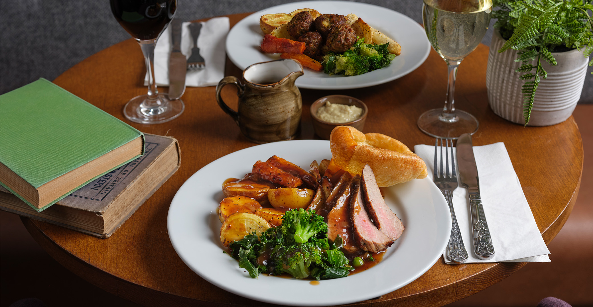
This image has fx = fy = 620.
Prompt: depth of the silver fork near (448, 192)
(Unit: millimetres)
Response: 693 mm

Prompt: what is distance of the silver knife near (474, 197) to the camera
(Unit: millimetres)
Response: 685 mm

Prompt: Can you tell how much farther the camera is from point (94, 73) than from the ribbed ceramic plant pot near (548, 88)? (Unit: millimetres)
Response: 200 mm

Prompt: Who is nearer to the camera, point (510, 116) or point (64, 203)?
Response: point (64, 203)

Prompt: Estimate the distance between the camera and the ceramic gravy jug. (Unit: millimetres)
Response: 756 mm

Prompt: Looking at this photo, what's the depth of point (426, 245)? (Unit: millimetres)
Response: 595 mm

